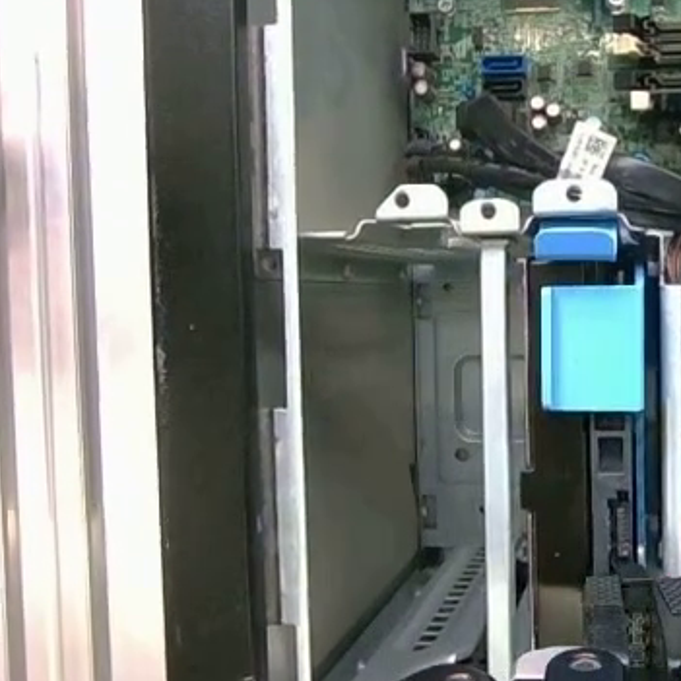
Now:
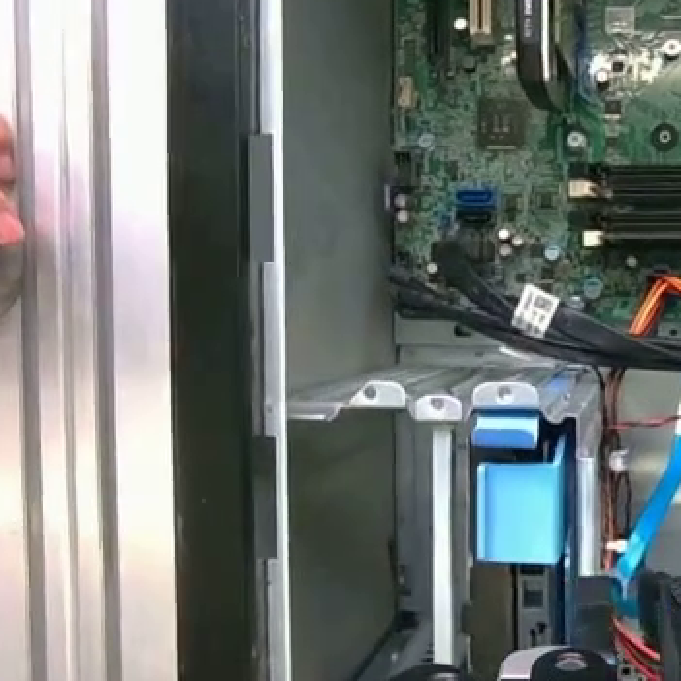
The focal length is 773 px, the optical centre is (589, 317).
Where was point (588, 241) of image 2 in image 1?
[637, 103]
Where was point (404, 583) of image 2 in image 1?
[427, 515]
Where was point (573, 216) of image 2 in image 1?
[617, 78]
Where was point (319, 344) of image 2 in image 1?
[330, 199]
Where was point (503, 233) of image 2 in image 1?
[536, 102]
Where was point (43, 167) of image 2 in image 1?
[10, 57]
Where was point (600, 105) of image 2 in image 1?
out of view
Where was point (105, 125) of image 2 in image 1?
[80, 7]
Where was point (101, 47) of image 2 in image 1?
out of view
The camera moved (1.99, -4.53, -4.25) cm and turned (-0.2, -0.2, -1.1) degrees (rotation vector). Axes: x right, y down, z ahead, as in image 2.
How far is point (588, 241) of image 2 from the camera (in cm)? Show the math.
Match in image 1: (637, 103)
Lens distortion: small
With the camera's turn undone = (637, 103) rotated by (0.2, 0.2, 1.1) degrees = (644, 101)
Shift in y = 101 - 241 = -140 px
Pixels from centre = 101 - 317 = -216 px
Depth = (focal length * move down - pixels from centre * move ahead) / shift = (773 * (-4.53) - (-216) * (-4.25)) / (-140) = (-3501.69 - 918) / (-140) = -4419.69 / (-140) = 31.6 cm
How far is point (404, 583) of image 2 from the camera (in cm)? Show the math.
Match in image 1: (427, 515)
Lens distortion: small
With the camera's turn undone = (427, 515) rotated by (0.2, 0.2, 1.1) degrees = (426, 509)
Shift in y = 509 - 583 = -74 px
Pixels from centre = 509 - 317 = 192 px
Depth = (focal length * move down - pixels from centre * move ahead) / shift = (773 * (-4.53) - 192 * (-4.25)) / (-74) = (-3501.69 - (-816)) / (-74) = -2685.69 / (-74) = 36.3 cm
